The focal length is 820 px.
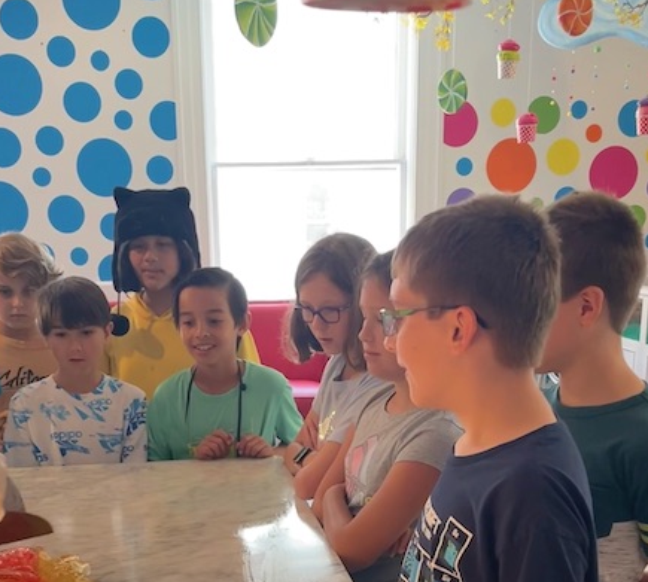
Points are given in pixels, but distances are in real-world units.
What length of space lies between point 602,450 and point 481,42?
158 inches

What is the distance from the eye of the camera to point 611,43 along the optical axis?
5023 millimetres

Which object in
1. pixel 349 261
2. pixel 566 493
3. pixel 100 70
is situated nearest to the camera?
pixel 566 493

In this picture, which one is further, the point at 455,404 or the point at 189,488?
the point at 189,488

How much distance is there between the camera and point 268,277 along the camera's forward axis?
5.10 metres

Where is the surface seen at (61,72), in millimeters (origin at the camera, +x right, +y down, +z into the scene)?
(-1448, -1204, 4598)

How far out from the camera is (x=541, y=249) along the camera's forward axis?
3.70 ft

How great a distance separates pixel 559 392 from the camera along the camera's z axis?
1.48 meters

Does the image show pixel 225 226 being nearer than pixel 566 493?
No

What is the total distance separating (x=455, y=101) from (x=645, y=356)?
1.76 m

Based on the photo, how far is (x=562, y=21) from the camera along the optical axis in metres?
4.17

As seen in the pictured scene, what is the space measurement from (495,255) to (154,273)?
1.58 meters

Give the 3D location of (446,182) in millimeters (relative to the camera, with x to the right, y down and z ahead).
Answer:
(735, -650, 5038)

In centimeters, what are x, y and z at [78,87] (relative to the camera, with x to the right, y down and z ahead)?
(-137, -113, 462)

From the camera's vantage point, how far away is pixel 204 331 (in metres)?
2.07

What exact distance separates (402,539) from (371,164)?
3.86m

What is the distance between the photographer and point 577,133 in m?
5.07

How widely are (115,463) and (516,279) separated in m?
1.15

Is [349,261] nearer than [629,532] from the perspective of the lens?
No

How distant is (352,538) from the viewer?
4.38 ft

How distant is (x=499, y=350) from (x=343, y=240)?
81 centimetres

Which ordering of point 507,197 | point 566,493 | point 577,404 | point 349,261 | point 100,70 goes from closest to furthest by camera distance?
point 566,493 < point 507,197 < point 577,404 < point 349,261 < point 100,70

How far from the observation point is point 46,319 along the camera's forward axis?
84.0 inches
